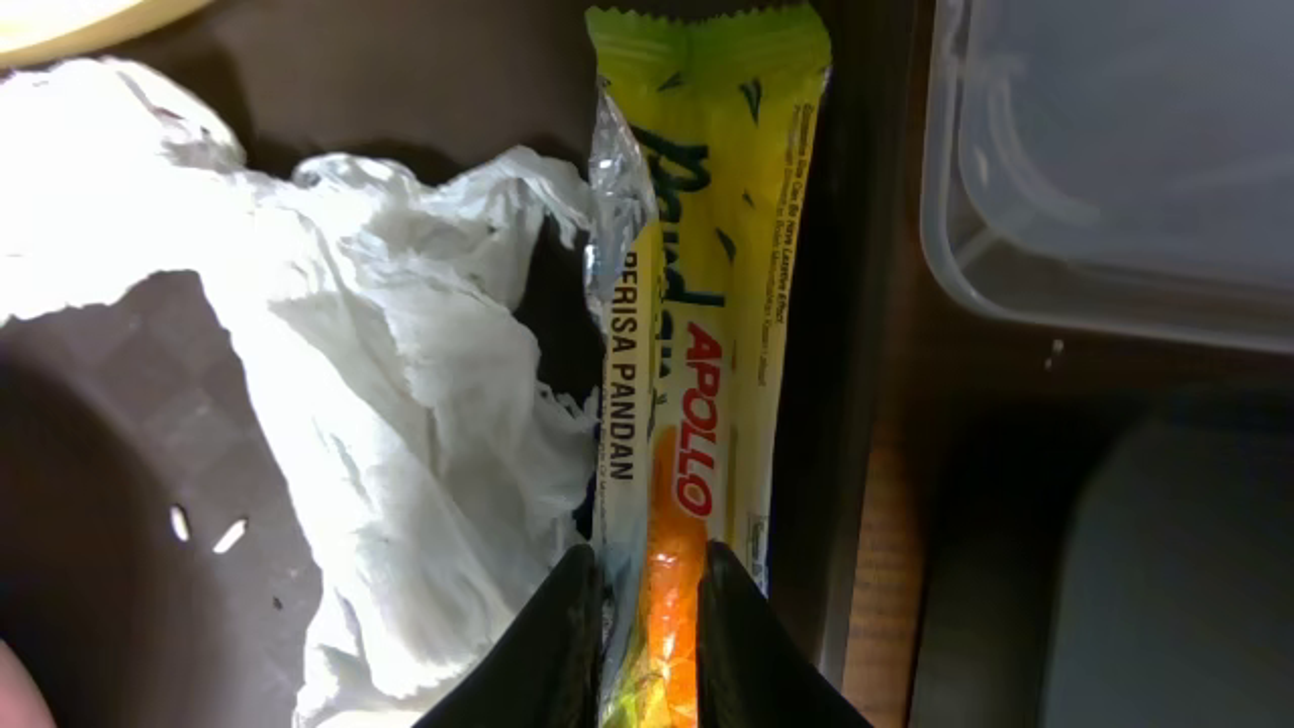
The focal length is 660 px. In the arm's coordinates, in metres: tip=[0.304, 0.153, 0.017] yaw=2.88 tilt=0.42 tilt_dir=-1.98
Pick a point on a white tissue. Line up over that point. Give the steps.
White tissue: pixel (360, 265)
Spot straight below the gripper: (639, 602)
Error right in the image ~ -0.041 m
Error up in the image ~ 0.048 m
Image right, in the arm's axes = (cos(yaw), sin(yaw)) = (cos(2.88), sin(2.88)) = (-0.966, 0.259)
Image up, in the arm's axes = (-sin(yaw), cos(yaw)) = (-0.259, -0.966)
Move = error right * image right + error up * image up = -0.041 * (-0.966, 0.259) + 0.048 * (-0.259, -0.966) = (0.027, -0.057) m
New position = tip + move = (0.304, 0.153) + (0.027, -0.057) = (0.331, 0.096) m
Length of the move = sqrt(0.027**2 + (-0.057)**2) = 0.063 m
Lined up already (within 0.02 m)? 0.063 >= 0.02, so no
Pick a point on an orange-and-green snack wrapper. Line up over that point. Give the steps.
Orange-and-green snack wrapper: pixel (716, 81)
Spot straight below the gripper: (639, 602)
Error right in the image ~ 0.011 m
Error up in the image ~ 0.078 m
Image right, in the arm's axes = (cos(yaw), sin(yaw)) = (cos(2.88), sin(2.88)) = (-0.966, 0.259)
Image up, in the arm's axes = (-sin(yaw), cos(yaw)) = (-0.259, -0.966)
Move = error right * image right + error up * image up = 0.011 * (-0.966, 0.259) + 0.078 * (-0.259, -0.966) = (-0.031, -0.072) m
New position = tip + move = (0.304, 0.153) + (-0.031, -0.072) = (0.273, 0.081) m
Length of the move = sqrt((-0.031)**2 + (-0.072)**2) = 0.078 m
Lined up already (within 0.02 m)? 0.078 >= 0.02, so no
